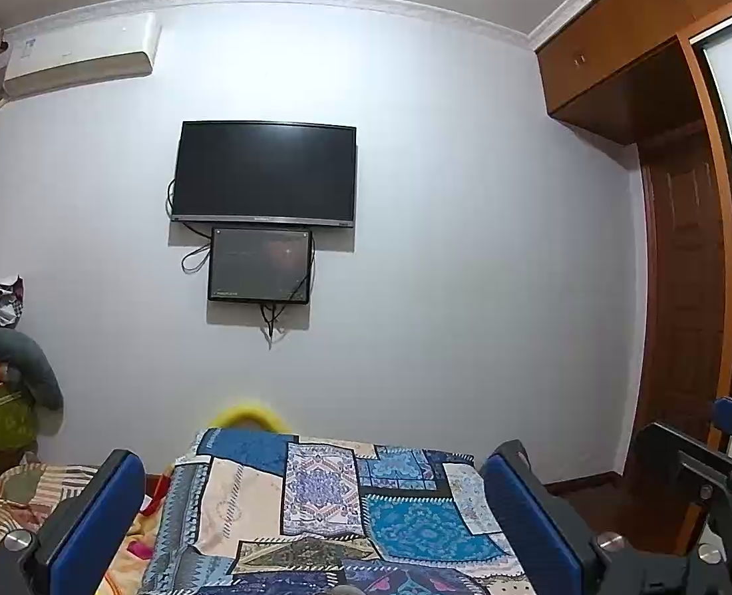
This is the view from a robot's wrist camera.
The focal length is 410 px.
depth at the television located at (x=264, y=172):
1549 millimeters
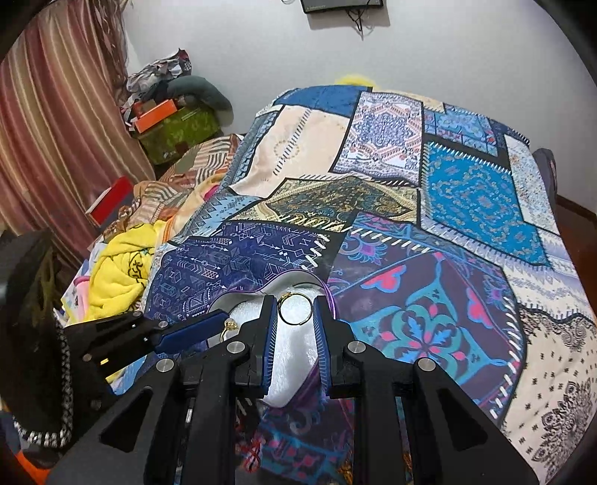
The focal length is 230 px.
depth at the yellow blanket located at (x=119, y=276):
372 millimeters
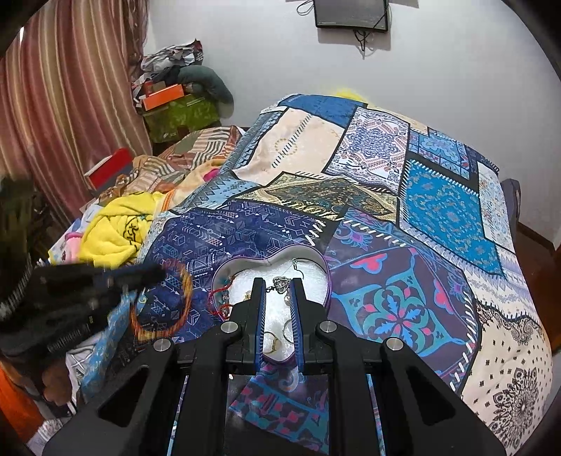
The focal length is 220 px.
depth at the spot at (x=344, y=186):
339 millimeters
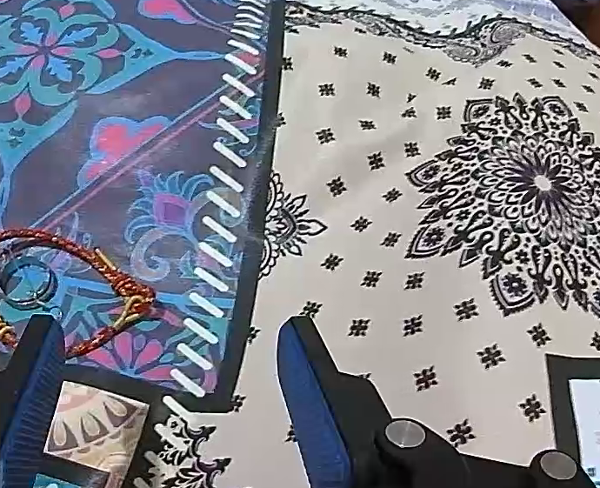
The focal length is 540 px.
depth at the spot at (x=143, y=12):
234 millimeters
